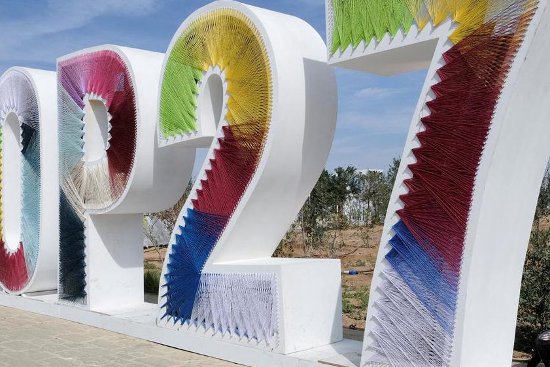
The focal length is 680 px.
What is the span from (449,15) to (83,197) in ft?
17.4

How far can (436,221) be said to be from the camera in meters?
5.21

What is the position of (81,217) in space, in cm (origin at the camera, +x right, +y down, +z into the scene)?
(-248, 44, 865)

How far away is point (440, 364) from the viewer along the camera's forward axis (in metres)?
5.09

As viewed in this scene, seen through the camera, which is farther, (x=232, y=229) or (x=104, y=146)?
(x=104, y=146)

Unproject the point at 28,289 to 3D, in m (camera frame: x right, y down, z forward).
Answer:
(-3.52, 1.52, 9.60)

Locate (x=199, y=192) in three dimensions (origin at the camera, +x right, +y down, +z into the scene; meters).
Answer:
(-0.78, 0.09, 7.05)

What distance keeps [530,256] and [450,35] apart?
334 cm

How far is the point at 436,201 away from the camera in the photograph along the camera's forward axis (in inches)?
206

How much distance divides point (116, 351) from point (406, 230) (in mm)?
3385

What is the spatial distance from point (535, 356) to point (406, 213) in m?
1.78

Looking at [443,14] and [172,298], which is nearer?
[443,14]

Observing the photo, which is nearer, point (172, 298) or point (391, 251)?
point (391, 251)

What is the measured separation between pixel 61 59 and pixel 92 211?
2.22 m

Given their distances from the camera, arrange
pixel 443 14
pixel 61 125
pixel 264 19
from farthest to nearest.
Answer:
pixel 61 125 > pixel 264 19 > pixel 443 14

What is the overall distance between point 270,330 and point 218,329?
0.73m

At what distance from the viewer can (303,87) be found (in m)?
6.38

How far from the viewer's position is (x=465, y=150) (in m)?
5.10

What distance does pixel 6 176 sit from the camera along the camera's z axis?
10059 mm

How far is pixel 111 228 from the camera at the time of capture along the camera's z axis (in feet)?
28.3

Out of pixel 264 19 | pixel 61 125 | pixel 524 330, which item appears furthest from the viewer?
pixel 61 125

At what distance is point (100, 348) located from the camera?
7145mm

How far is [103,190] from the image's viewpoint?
27.3 feet
